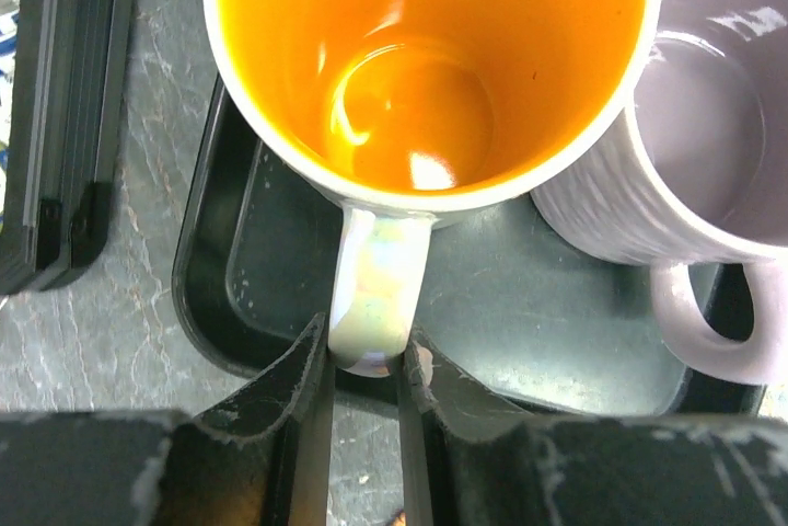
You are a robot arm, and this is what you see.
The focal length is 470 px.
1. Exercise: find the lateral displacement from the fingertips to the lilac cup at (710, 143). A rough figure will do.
Right: 15 cm
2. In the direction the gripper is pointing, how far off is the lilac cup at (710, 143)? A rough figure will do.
8 cm
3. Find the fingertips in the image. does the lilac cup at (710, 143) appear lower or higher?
Higher
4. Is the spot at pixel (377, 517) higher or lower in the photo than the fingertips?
Lower
